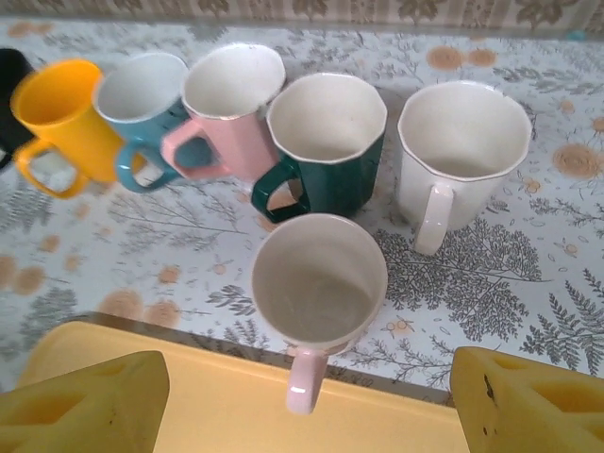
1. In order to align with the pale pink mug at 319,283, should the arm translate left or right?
Right, that's it.
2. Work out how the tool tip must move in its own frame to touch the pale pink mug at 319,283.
It's 0.5 inches right, 3.9 inches down and 7.3 inches forward in the gripper's frame.
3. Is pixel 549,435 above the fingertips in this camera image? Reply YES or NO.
NO.
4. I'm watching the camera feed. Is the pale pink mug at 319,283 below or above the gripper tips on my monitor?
The pale pink mug at 319,283 appears above the gripper tips in the frame.
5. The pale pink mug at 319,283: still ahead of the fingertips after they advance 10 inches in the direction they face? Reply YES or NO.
NO
